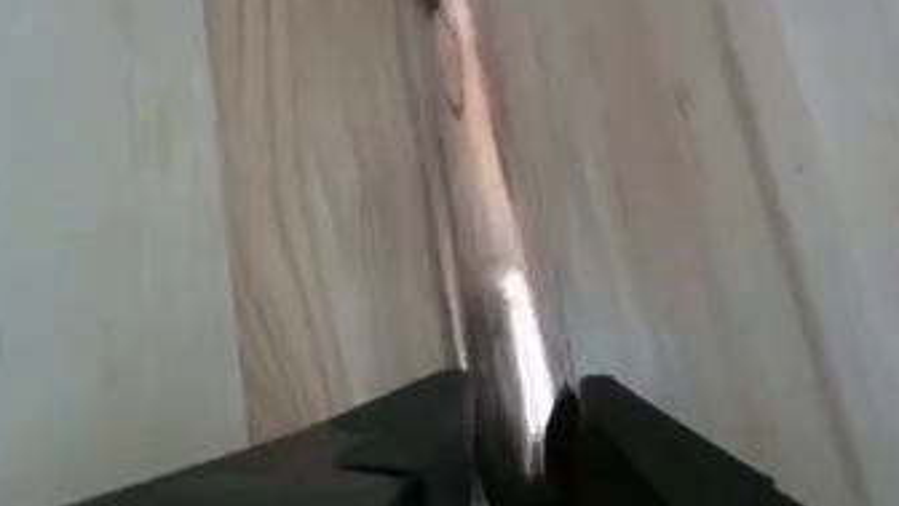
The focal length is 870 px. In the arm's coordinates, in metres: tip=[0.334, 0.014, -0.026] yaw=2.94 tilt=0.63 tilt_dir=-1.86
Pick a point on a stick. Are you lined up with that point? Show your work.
Stick: at (466, 180)
Spot straight below the gripper: (522, 412)
Offset right in the image ≈ -0.008 m
Offset up in the image ≈ 0.026 m
Image right, in the arm's axes = (cos(yaw), sin(yaw)) = (cos(2.94), sin(2.94)) = (-0.980, 0.200)
Image up, in the arm's axes = (-sin(yaw), cos(yaw)) = (-0.200, -0.980)
Move = offset right * image right + offset up * image up = -0.008 * (-0.980, 0.200) + 0.026 * (-0.200, -0.980) = (0.003, -0.027) m
Goal = tip + move = (0.334, 0.014) + (0.003, -0.027) = (0.337, -0.013) m
Length of the move = sqrt(0.003^2 + (-0.027)^2) = 0.027 m
Lined up (within 0.02 m)? 0.027 >= 0.02, so no
